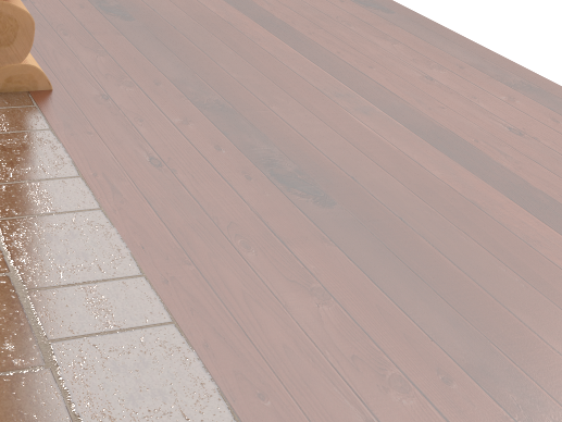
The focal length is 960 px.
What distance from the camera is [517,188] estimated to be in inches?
171

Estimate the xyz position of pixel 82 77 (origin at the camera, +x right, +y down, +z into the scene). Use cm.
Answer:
(-104, -70, 500)

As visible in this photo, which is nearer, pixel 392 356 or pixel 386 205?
pixel 392 356

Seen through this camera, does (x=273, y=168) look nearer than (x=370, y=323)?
No

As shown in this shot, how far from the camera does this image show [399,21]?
671cm

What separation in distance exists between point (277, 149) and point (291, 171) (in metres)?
0.24

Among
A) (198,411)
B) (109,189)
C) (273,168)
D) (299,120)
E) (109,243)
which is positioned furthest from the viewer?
(299,120)

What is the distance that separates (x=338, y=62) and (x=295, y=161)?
1557 millimetres

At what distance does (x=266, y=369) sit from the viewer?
290 centimetres

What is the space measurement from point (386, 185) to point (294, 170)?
0.40 metres

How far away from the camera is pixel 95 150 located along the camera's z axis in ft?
13.7

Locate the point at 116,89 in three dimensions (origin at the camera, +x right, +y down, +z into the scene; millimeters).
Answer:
(-841, -622, 4902)

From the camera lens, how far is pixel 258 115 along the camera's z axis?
4791mm

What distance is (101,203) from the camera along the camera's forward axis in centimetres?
374

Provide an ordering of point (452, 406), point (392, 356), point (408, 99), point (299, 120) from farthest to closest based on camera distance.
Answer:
point (408, 99)
point (299, 120)
point (392, 356)
point (452, 406)

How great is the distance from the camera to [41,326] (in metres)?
2.95

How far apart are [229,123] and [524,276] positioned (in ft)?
5.51

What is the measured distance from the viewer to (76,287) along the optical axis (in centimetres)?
317

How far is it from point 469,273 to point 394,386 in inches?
32.6

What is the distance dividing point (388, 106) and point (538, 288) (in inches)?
71.8

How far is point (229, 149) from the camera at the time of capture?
4.37m

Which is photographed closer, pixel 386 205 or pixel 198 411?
pixel 198 411

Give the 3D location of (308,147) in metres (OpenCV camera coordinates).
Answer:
(0.12, -0.29, 4.50)
